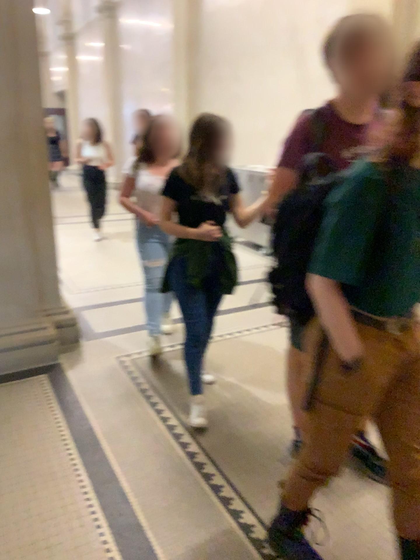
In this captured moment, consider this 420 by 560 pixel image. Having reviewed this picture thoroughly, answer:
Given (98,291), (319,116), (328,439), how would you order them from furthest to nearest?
(98,291), (319,116), (328,439)

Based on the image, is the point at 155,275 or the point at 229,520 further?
the point at 155,275

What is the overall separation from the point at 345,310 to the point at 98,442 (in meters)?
1.56

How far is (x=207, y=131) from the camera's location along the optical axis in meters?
2.19

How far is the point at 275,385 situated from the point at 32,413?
1371mm

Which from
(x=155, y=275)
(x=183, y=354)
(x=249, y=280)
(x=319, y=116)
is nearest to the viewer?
(x=319, y=116)

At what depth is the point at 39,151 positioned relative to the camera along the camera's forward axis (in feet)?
9.53

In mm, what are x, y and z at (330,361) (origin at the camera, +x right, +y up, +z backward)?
(318, -220, -1255)

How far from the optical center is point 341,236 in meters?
1.11

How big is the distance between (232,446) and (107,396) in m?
0.82

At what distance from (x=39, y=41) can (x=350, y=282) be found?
2.62 metres

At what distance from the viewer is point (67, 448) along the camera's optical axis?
7.29 feet

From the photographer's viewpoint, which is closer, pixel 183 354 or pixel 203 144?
pixel 203 144

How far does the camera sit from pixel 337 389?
4.11ft

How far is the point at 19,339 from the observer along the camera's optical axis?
2922mm

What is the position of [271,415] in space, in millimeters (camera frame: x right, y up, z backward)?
(321, -730, -2508)

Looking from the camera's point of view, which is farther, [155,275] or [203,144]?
[155,275]

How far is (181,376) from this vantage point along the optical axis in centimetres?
288

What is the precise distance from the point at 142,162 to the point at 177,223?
0.86 m

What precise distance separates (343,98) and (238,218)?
34.5 inches

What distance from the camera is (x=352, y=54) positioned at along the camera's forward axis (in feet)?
5.11

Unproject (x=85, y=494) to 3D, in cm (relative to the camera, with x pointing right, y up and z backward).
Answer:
(-52, -89, -194)

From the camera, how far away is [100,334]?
346cm
